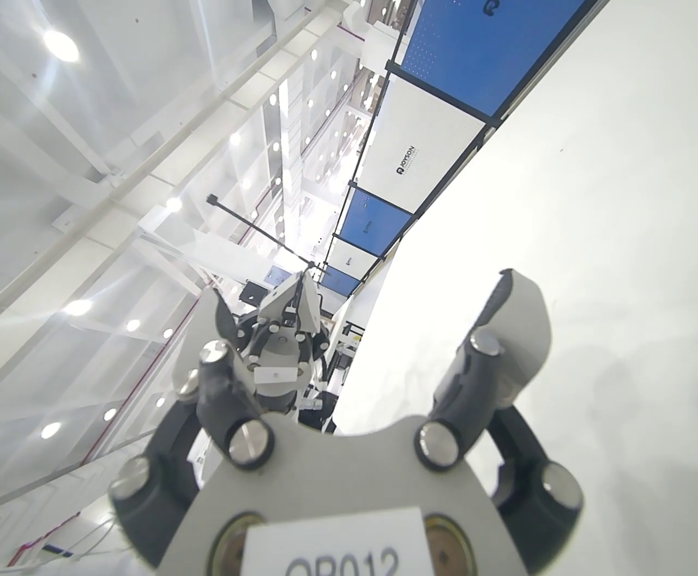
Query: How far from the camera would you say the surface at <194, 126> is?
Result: 20.3 ft
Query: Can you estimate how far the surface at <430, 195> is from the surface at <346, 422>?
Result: 9.9 ft
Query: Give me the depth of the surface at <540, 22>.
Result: 5.3 ft
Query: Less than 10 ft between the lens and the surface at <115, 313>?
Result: No
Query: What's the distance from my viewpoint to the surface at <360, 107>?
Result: 29.9 ft
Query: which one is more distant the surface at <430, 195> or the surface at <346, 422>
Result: The surface at <430, 195>
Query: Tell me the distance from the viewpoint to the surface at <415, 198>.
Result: 10.4 ft
